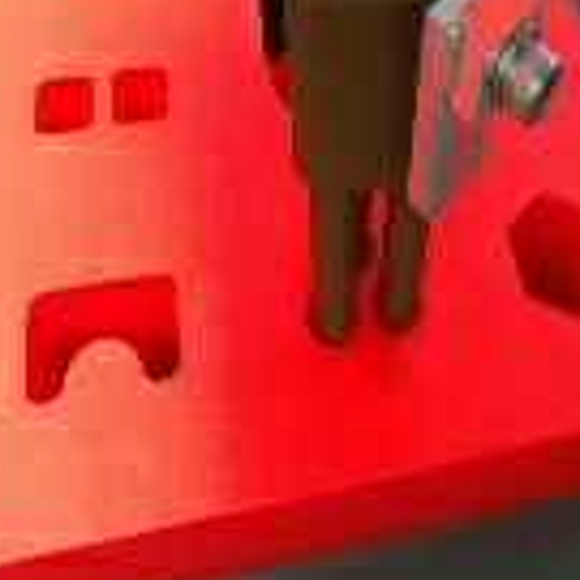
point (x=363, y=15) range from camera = 0.116 meters
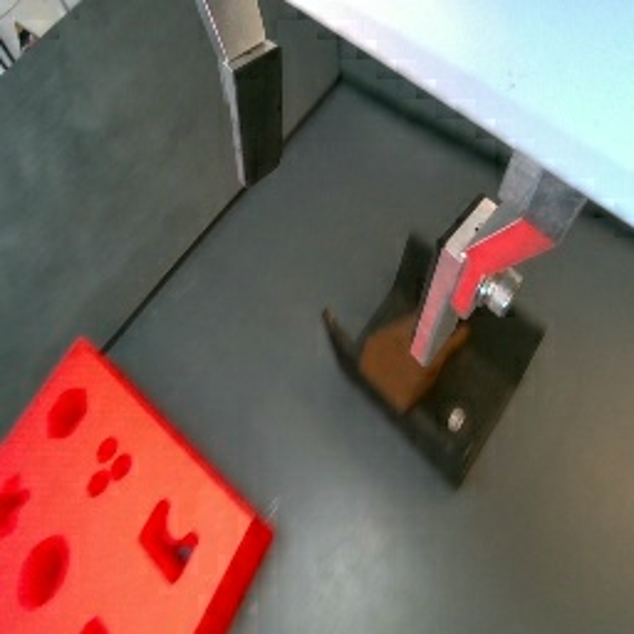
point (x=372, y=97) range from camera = 0.469 meters
